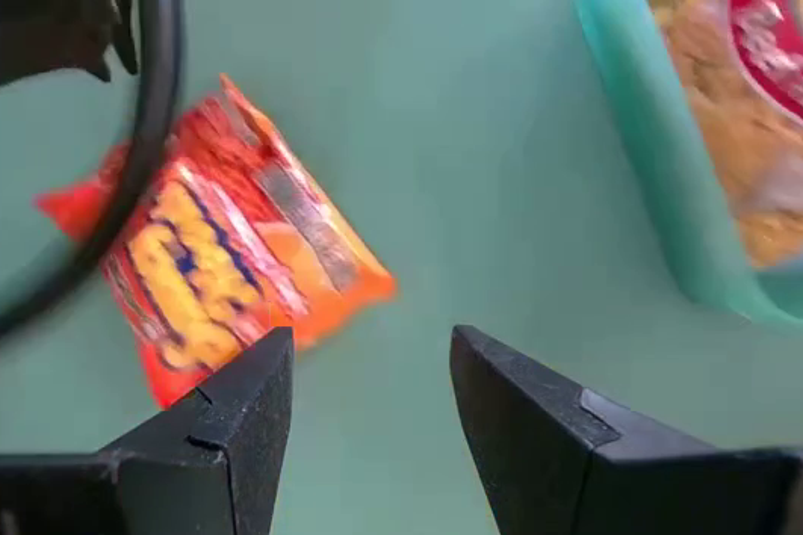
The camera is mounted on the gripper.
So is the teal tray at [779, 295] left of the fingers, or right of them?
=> right
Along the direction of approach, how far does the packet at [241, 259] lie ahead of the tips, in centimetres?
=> 11.0 cm
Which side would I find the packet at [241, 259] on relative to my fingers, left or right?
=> left
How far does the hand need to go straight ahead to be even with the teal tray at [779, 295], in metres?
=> 0.050 m
